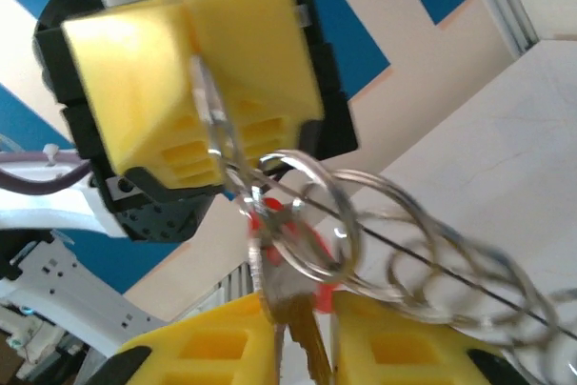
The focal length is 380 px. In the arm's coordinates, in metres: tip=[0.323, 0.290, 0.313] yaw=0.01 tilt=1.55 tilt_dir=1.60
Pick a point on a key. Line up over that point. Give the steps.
Key: pixel (290, 311)
Going straight down, the gripper lands at: (308, 307)
Offset right in the image ≈ 0.009 m, ignoring height (the point only appears left of the landing spot because of the viewpoint)
Offset up in the image ≈ -0.017 m
Image right, in the arm's axes = (cos(yaw), sin(yaw)) = (cos(0.01), sin(0.01)) = (1.000, 0.010)
Image up, in the arm's axes = (-sin(yaw), cos(yaw)) = (-0.010, 1.000)
Move = offset right × image right + offset up × image up = 0.009 × (1.000, 0.010) + (-0.017) × (-0.010, 1.000) = (0.009, -0.017) m
New position = tip + move = (0.323, 0.290) + (0.009, -0.017) = (0.332, 0.273) m
Length of the move = √(0.009² + (-0.017)²) = 0.019 m
Lined up to begin with (within 0.02 m)? 0.019 < 0.02, so yes
